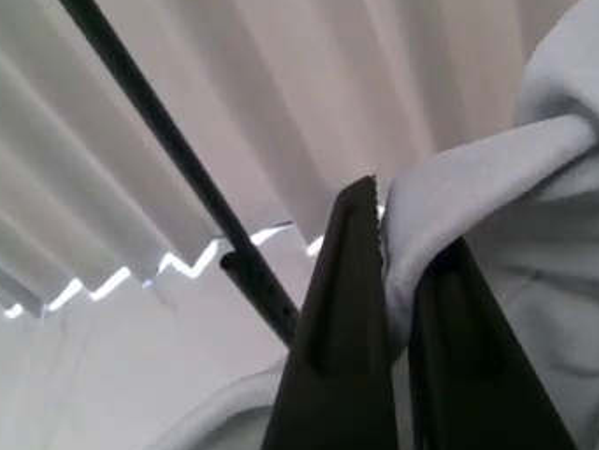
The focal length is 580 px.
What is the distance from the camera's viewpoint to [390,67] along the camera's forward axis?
1.24 meters

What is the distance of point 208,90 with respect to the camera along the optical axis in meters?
1.30

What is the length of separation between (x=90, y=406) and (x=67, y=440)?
0.304 feet

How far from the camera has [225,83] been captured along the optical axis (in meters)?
1.27

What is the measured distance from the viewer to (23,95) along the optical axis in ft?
4.34

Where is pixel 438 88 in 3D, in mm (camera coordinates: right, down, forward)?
(310, -304, 1256)

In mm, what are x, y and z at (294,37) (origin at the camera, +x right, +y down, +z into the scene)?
(-10, -395, 1201)

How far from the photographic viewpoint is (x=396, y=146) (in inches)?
55.41

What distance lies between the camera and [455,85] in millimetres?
1258

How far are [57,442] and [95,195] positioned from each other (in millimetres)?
637

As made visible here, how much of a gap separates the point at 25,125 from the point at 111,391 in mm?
709

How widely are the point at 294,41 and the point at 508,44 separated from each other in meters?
0.45

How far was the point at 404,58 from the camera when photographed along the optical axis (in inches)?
47.27

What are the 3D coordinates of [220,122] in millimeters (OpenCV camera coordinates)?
(-188, -247, 1381)

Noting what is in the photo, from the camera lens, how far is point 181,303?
1.67m

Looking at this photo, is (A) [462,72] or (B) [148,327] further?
(B) [148,327]

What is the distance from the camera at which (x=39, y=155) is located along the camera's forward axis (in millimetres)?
1432

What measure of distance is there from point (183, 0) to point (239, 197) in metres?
0.59

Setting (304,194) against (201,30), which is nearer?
(201,30)

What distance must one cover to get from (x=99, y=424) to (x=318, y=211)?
783mm
